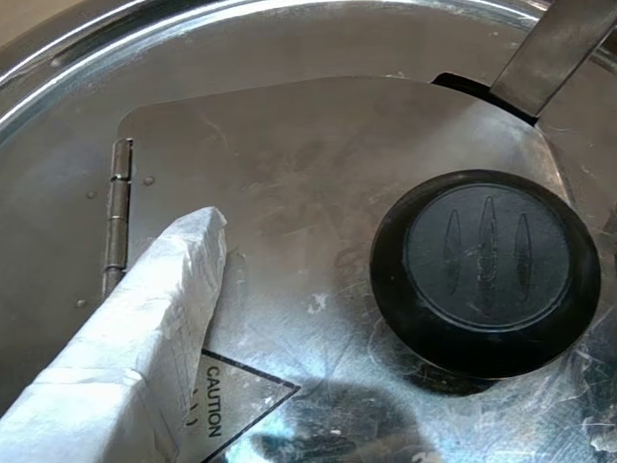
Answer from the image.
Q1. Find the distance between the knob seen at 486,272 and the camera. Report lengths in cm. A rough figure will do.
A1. Close to 10 centimeters.

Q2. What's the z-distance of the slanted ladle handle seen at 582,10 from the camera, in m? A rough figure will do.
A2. The camera is 0.12 meters from the slanted ladle handle seen at 582,10.

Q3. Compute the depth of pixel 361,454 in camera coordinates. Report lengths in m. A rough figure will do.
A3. Somewhere near 0.11 meters.

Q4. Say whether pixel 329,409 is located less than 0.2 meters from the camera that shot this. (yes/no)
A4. yes

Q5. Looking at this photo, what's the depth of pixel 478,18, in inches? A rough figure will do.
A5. Roughly 6 inches.

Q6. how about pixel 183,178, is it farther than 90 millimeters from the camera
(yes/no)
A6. yes

